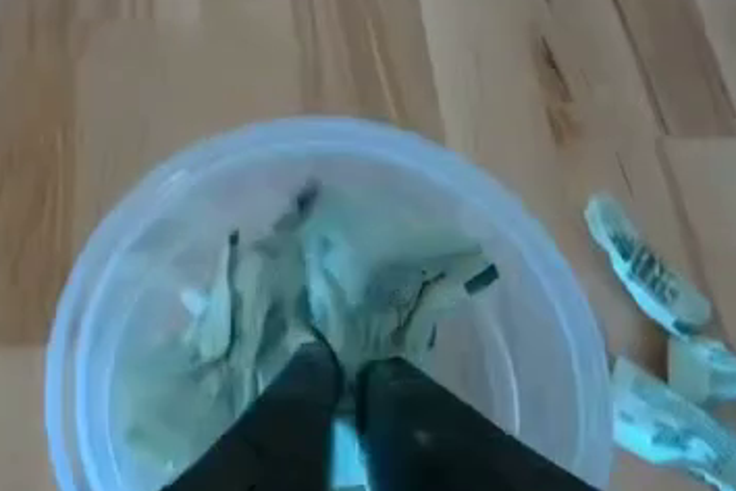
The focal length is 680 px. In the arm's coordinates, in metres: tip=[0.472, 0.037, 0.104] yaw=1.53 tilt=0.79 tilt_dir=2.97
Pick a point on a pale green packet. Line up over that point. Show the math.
Pale green packet: pixel (666, 294)
Spot straight below the gripper: (285, 469)
Error right in the picture ~ 0.134 m
Error up in the picture ~ 0.062 m
Picture right, in the arm's axes = (cos(yaw), sin(yaw)) = (cos(1.53), sin(1.53)) = (0.041, 0.999)
Picture up, in the arm's axes = (-sin(yaw), cos(yaw)) = (-0.999, 0.041)
Move = error right * picture right + error up * picture up = 0.134 * (0.041, 0.999) + 0.062 * (-0.999, 0.041) = (-0.056, 0.136) m
Goal = tip + move = (0.472, 0.037) + (-0.056, 0.136) = (0.416, 0.173) m
Length of the move = sqrt((-0.056)**2 + 0.136**2) = 0.147 m
Lined up before the move (within 0.02 m)? 0.147 >= 0.02, so no
